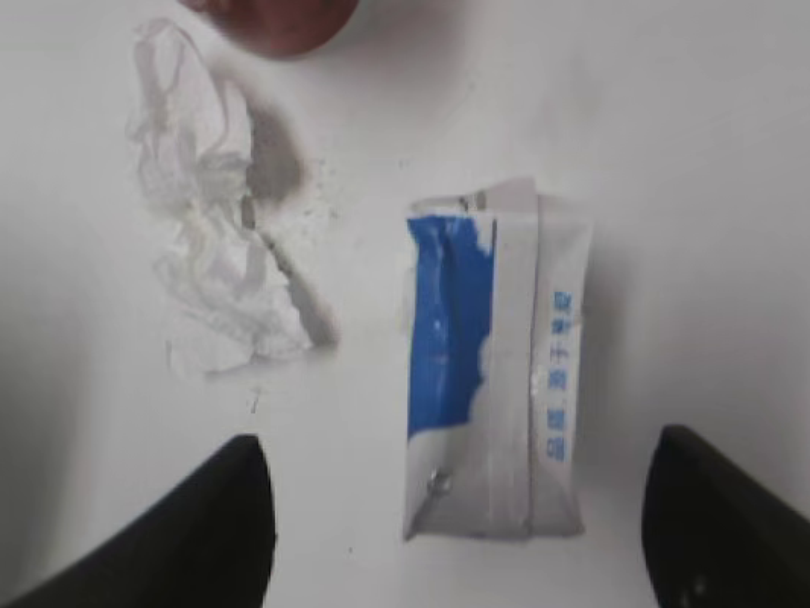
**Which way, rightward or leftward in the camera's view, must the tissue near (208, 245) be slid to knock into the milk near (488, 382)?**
rightward

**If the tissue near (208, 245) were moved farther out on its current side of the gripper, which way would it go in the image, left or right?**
left

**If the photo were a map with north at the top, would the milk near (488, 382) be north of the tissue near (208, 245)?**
no

